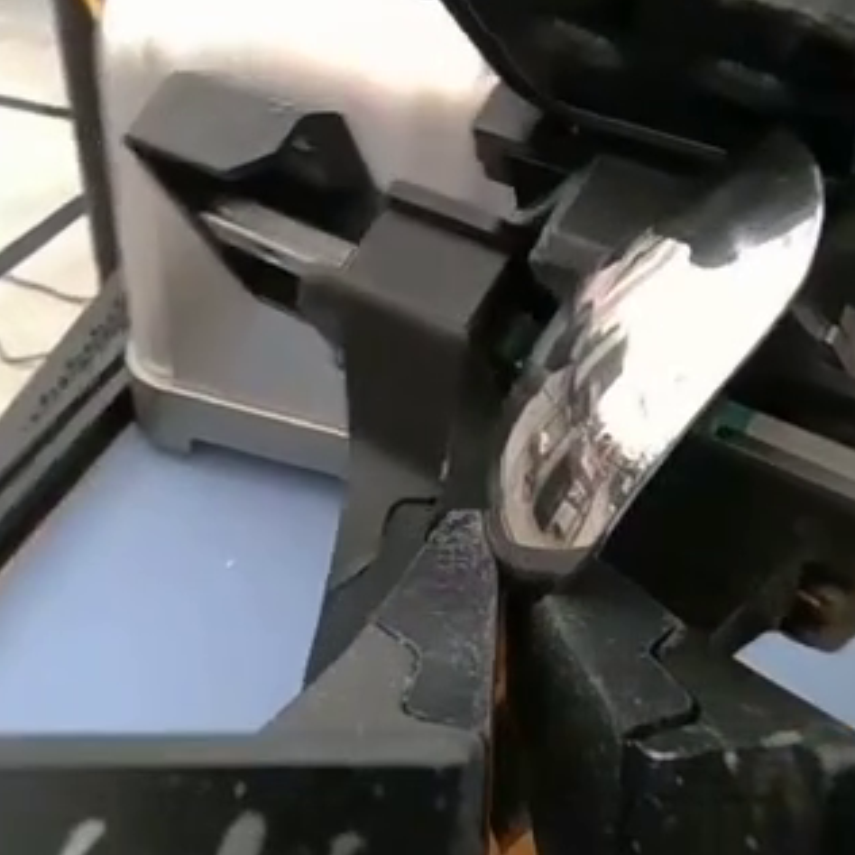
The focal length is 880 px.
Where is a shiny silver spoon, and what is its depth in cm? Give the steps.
Pixel: (669, 317)
Opposite edges: (495, 539), (800, 145)
Size in the image = √((800 − 495)² + (539 − 145)²) = 498 px
Real size ≈ 5.3 cm
Distance from the camera = focal length × real size ÷ size in the image = 880 × 5.3 ÷ 498 = 9.4 cm
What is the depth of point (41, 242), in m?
2.080
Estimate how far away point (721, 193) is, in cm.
9.6
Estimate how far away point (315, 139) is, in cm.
14.9
